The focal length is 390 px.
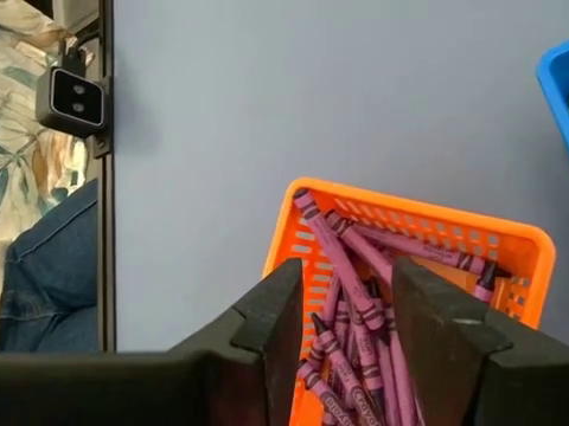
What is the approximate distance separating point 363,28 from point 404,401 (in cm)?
22.0

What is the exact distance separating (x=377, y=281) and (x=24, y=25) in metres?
2.25

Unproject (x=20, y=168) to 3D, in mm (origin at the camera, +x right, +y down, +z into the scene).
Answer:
(-1130, -191, 1732)

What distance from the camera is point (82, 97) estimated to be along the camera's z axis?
356 mm

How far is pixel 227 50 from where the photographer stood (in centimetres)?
30.6

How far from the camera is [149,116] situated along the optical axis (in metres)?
0.34

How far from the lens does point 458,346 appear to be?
0.07 m

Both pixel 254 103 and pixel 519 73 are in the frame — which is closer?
pixel 519 73

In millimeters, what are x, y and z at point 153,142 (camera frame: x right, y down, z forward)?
(-110, -60, 336)

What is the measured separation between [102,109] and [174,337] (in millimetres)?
218

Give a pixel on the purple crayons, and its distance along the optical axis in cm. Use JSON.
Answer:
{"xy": [336, 243], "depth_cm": 19.0}

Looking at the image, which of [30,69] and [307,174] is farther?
[30,69]

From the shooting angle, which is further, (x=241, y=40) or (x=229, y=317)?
(x=241, y=40)

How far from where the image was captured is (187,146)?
313 mm

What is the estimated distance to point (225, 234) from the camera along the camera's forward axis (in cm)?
27.7

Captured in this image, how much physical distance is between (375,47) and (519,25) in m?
0.08

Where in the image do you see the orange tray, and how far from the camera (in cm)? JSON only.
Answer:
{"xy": [409, 217], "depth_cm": 16.2}

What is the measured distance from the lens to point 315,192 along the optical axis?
18.2cm

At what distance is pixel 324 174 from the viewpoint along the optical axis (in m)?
0.24
